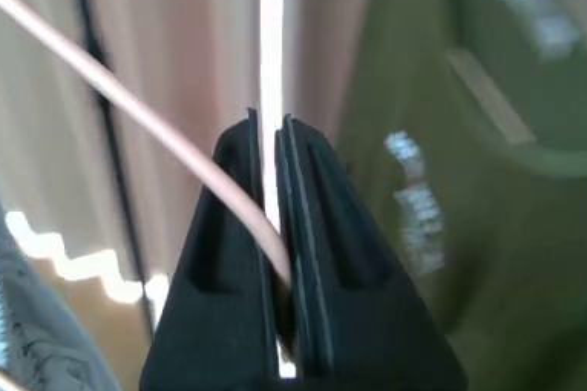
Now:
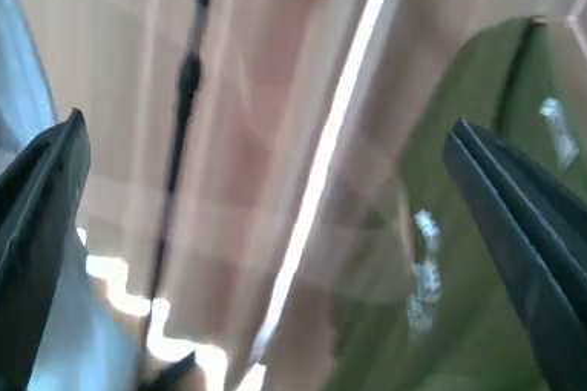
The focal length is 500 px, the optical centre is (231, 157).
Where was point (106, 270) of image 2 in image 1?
[95, 267]
